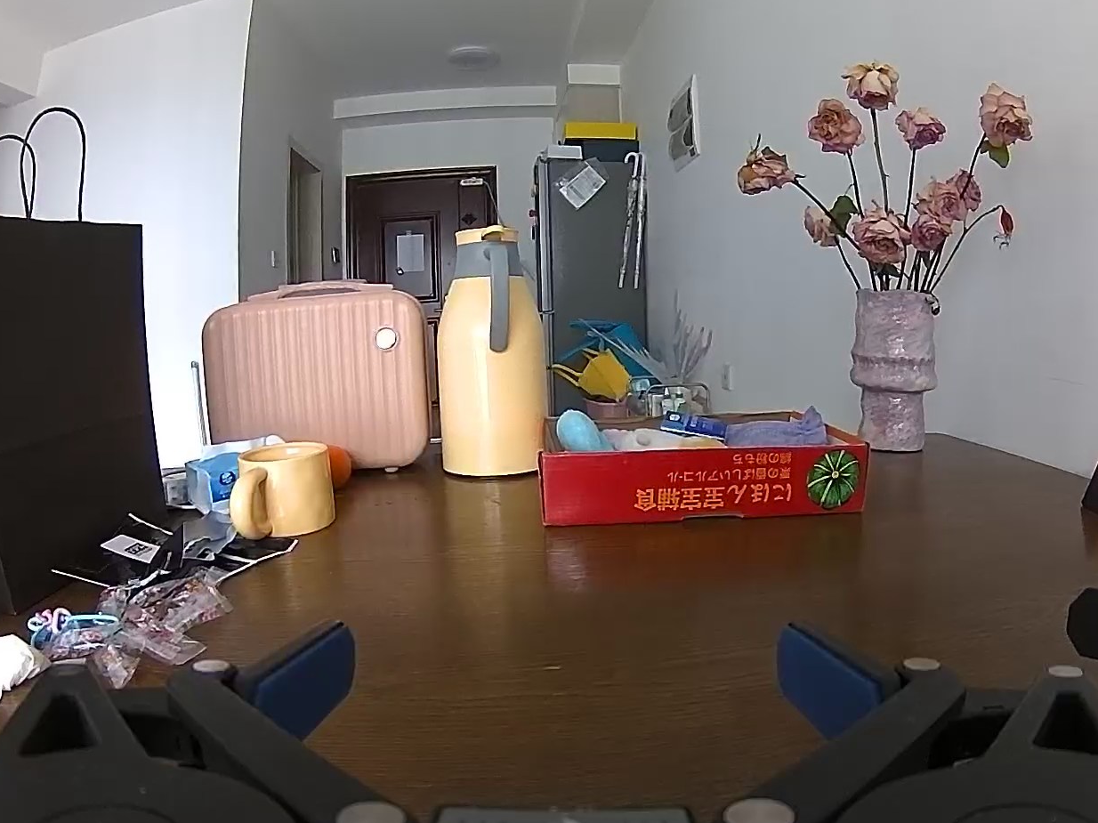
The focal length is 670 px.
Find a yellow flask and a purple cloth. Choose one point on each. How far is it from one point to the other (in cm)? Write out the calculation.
Yellow flask: at (488, 364), depth ≈ 77.0 cm
Purple cloth: at (778, 430), depth ≈ 70.4 cm
Difference in the image plane ≈ 33.1 cm
Depth difference = 77.0 - 70.4 = 6.6 cm
Total distance = sqrt(difference in the image plane^2 + depth difference^2) = sqrt(33.1^2 + 6.6^2) = 33.8 cm
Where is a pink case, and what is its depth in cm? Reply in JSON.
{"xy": [313, 373], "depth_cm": 78.2}
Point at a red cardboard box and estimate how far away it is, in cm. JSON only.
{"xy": [703, 487], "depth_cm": 60.0}
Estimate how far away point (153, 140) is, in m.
2.396
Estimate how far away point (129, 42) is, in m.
2.255
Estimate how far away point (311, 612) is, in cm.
42.7
